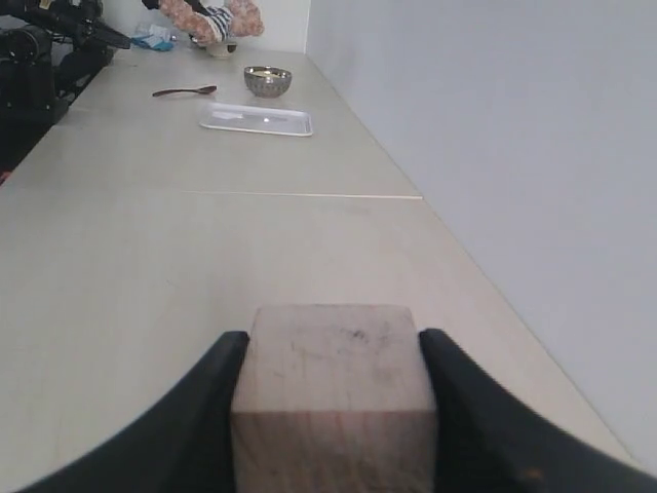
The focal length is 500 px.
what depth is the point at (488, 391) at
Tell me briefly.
The depth is 8.4 centimeters.
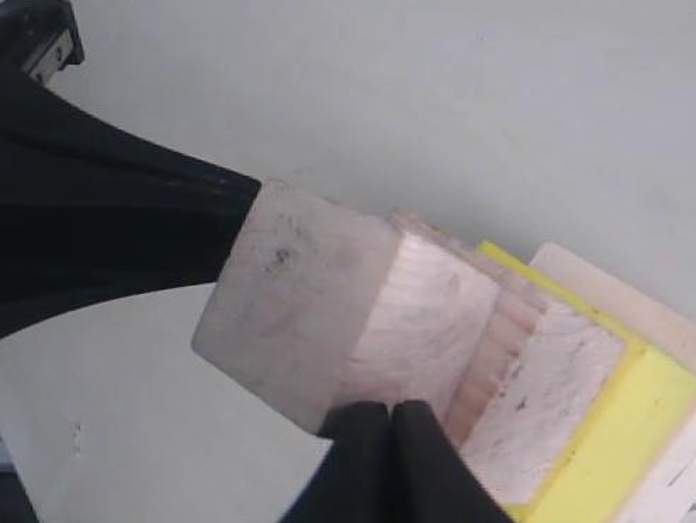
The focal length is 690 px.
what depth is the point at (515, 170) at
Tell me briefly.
The depth is 37.6 centimeters.
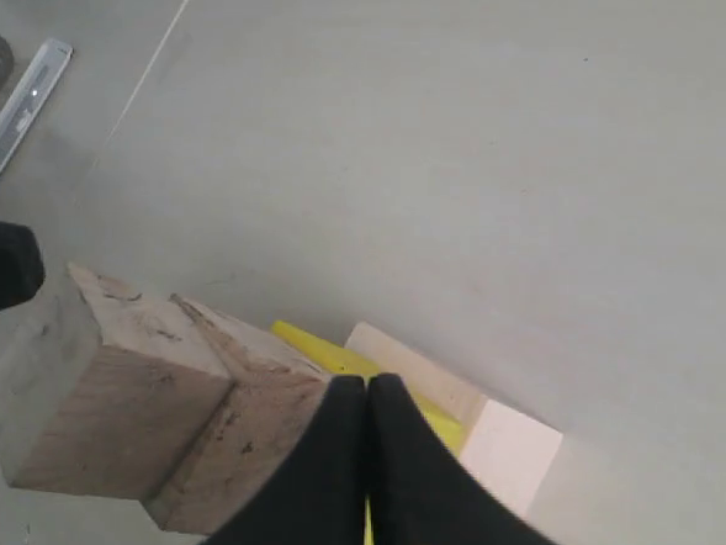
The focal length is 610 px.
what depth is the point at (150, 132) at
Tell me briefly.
The depth is 69.9 centimeters.
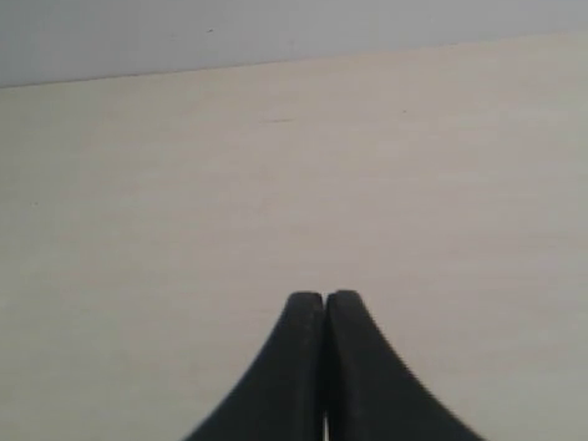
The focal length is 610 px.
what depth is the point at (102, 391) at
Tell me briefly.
The depth is 35.1 centimeters.
